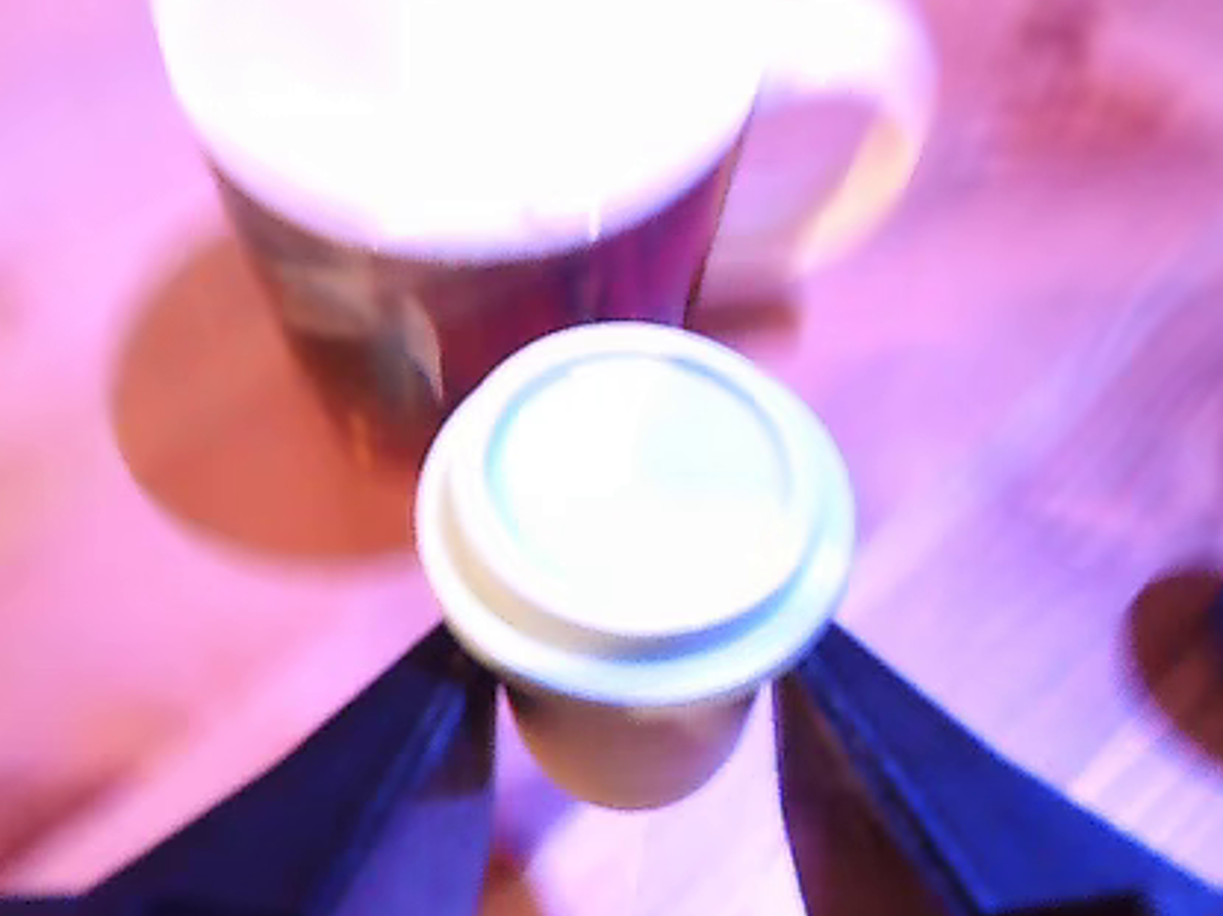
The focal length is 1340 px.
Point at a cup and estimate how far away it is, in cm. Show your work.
Position in the image: (635, 508)
Edges: (509, 690), (755, 369)
Apparent size = sqrt((755 - 509)^2 + (690 - 369)^2) = 404 px
True size ≈ 3.1 cm
Distance from the camera = focal length * true size / apparent size = 1340 * 3.1 / 404 = 10.3 cm
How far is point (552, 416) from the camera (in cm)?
10.2
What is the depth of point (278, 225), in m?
0.165
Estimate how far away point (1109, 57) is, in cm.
28.8
